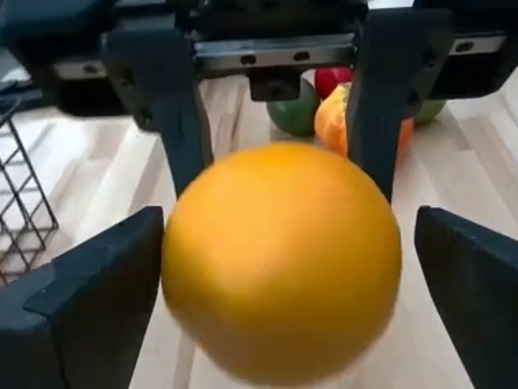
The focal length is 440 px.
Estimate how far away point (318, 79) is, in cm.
43.9
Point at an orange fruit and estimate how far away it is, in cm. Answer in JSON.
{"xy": [282, 260], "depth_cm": 7.5}
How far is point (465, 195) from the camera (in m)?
0.335
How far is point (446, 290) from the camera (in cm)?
9.2
